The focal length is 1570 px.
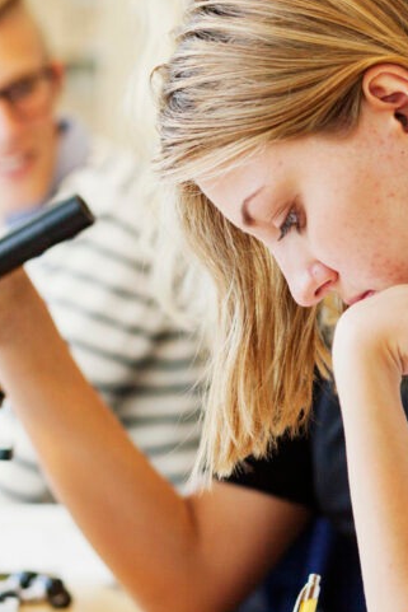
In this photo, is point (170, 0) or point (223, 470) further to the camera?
point (170, 0)

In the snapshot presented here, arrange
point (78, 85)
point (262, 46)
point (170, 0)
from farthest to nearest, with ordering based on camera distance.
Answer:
point (78, 85)
point (170, 0)
point (262, 46)

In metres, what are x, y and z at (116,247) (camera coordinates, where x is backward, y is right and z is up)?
(-2.39, -0.13, 0.09)

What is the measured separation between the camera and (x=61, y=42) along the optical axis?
3.90 m

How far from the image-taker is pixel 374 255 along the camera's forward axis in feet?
3.79

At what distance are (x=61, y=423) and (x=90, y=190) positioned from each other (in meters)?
0.95

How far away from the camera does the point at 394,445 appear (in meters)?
1.09

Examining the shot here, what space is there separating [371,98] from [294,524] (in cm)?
70

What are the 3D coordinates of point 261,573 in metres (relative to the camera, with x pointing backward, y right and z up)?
(-1.69, 0.06, -0.29)

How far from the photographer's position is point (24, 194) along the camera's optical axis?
2828mm

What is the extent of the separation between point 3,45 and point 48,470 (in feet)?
4.08

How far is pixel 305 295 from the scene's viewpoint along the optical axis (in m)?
1.21

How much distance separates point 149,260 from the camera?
7.62 ft

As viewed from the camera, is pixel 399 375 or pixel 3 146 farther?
pixel 3 146

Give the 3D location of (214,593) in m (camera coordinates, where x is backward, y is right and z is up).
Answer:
(-1.61, 0.01, -0.29)

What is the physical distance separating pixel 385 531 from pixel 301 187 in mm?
254

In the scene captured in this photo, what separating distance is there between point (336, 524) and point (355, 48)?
2.30 ft

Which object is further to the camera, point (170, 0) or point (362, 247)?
point (170, 0)

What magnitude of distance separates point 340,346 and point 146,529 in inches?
21.3

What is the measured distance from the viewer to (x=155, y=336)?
235 centimetres

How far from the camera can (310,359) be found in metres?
1.42

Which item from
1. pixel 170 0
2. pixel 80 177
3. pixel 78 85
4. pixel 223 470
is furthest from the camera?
pixel 78 85

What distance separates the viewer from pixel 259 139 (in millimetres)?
1115
